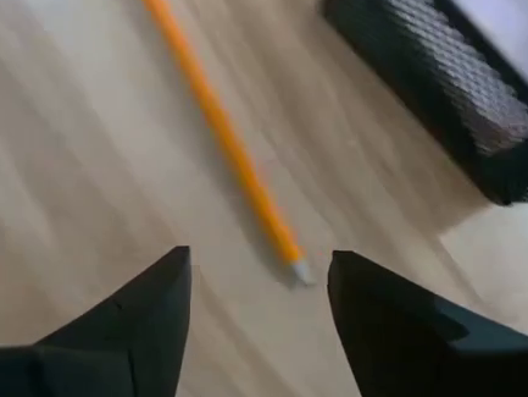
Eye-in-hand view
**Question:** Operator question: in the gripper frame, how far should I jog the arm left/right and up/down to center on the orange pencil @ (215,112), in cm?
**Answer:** 1.5 to the left, 3.3 up

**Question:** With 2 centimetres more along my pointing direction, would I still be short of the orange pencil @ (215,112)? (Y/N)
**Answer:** Y

